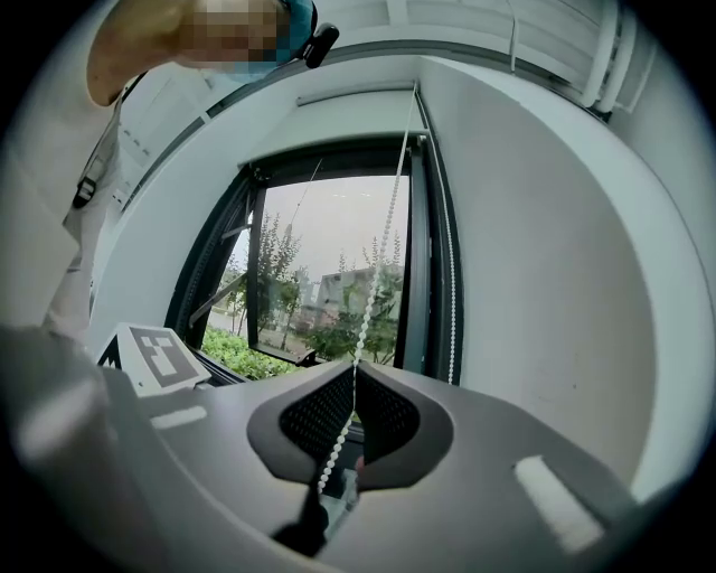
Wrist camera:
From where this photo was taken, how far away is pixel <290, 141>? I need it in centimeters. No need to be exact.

about 48 centimeters

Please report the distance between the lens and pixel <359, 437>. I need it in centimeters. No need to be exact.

about 22 centimeters

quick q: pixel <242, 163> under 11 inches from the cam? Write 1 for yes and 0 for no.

0

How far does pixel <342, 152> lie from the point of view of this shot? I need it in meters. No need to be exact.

about 0.49 meters

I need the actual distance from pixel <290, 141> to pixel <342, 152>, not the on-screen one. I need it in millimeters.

about 210 millimeters

